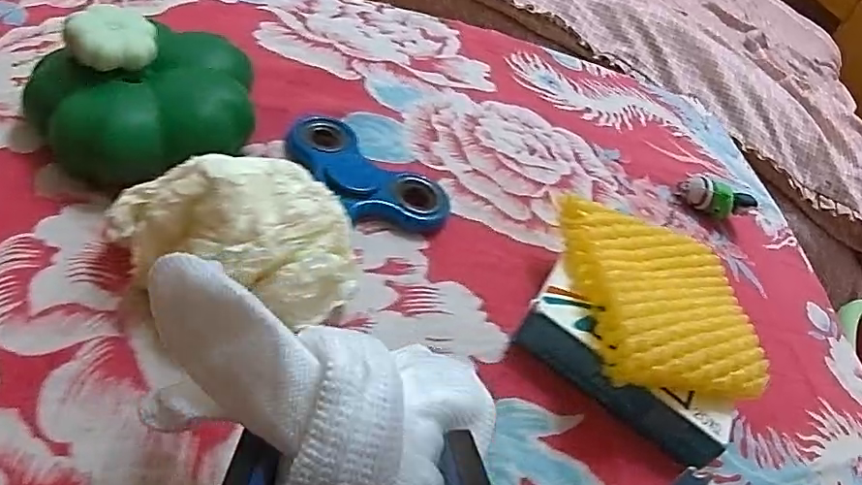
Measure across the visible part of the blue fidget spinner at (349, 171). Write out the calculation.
True size ≈ 7.1 cm
Edge pixels: (289, 131), (436, 230)
Apparent size = √((436 − 289)² + (230 − 131)²) = 177 px
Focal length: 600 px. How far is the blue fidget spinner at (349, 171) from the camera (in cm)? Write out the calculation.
Distance from the camera = focal length × true size ÷ apparent size = 600 × 7.1 ÷ 177 = 24.1 cm
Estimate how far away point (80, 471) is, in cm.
14.0
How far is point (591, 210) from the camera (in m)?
0.215
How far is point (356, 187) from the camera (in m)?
0.218
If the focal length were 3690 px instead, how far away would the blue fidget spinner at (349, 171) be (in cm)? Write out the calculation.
Distance from the camera = focal length × true size ÷ apparent size = 3690 × 7.1 ÷ 177 = 148.0 cm
